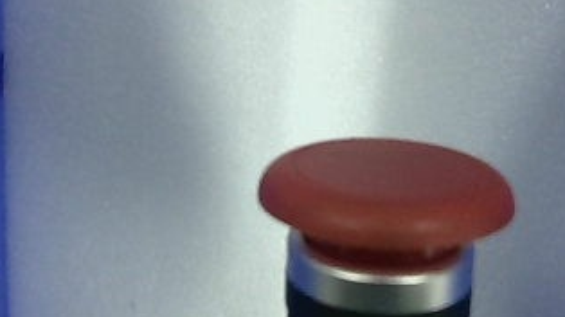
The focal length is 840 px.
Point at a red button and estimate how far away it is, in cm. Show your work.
Position in the image: (400, 204)
Edges: (261, 203), (511, 203)
Apparent size = 511 - 261 = 250 px
Physical size ~ 4.0 cm
Depth = focal length * physical size / apparent size = 840 * 4.0 / 250 = 13.4 cm
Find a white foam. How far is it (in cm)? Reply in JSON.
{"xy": [216, 11], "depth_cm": 20.9}
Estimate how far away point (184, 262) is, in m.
0.225
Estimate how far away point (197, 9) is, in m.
0.209
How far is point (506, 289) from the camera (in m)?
0.223
